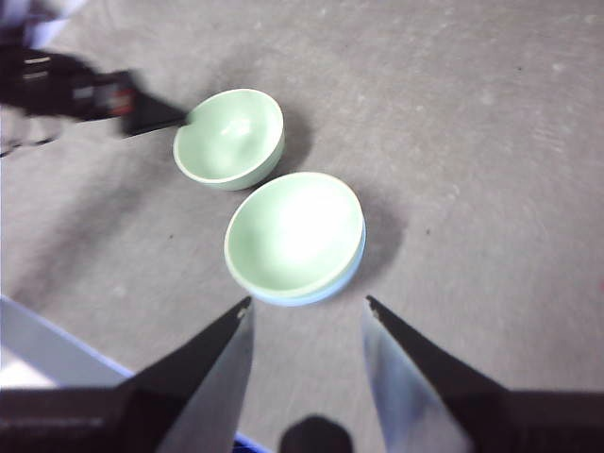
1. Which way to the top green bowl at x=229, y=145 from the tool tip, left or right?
left
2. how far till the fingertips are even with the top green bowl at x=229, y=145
approx. 432 millimetres
